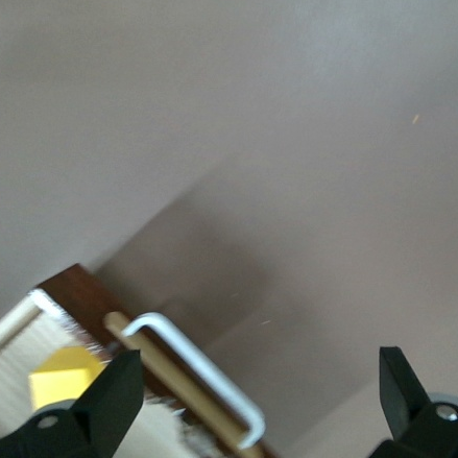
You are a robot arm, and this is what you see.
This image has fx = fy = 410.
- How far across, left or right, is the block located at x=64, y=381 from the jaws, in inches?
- Left 7.3in.
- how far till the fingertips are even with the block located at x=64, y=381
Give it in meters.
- 0.181m.
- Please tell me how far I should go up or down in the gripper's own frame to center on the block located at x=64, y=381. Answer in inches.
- Down 4.5in.
